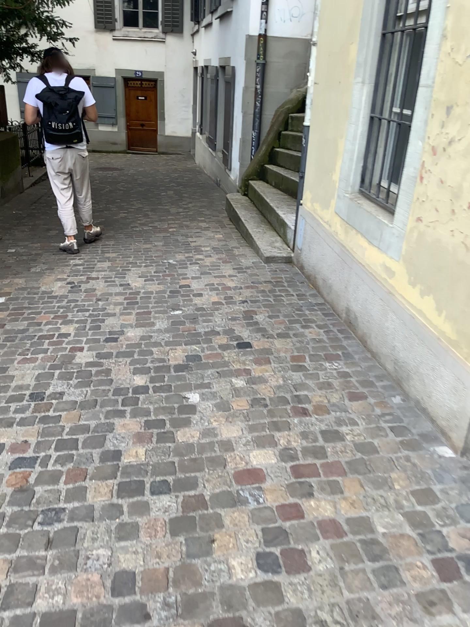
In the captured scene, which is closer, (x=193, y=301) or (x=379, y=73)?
(x=379, y=73)

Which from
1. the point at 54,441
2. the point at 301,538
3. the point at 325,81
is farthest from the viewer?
the point at 325,81

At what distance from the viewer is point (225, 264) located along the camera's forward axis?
15.0ft

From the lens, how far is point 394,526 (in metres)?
1.75

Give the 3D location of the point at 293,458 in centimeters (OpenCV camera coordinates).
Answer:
(24, 61, 209)

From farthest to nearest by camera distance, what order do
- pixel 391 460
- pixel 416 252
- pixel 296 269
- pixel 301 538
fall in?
pixel 296 269 > pixel 416 252 > pixel 391 460 > pixel 301 538

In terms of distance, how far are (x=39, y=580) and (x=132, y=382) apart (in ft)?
3.93

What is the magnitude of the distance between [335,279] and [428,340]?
128 centimetres

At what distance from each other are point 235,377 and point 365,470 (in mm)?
894

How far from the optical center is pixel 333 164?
3719 millimetres

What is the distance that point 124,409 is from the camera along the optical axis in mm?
2441

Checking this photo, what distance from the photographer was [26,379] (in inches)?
106

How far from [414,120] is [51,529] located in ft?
7.36

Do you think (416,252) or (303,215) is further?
(303,215)

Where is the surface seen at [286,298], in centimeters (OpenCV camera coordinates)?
(38, -6, 375)

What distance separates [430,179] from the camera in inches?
88.5

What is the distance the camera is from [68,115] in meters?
4.44

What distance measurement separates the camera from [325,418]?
2.35m

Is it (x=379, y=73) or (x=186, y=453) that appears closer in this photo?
(x=186, y=453)

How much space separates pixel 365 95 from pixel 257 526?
2670mm

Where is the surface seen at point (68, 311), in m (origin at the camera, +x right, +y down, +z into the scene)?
(-1.13, 0.03, 3.55)

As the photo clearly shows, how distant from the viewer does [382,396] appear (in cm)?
251

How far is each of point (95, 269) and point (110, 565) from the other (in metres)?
3.15
